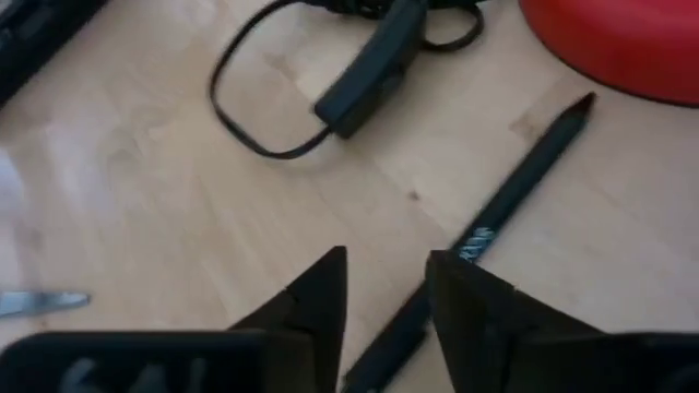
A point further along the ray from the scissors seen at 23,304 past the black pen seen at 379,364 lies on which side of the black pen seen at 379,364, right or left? Right
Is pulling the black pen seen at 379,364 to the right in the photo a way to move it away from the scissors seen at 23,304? Yes
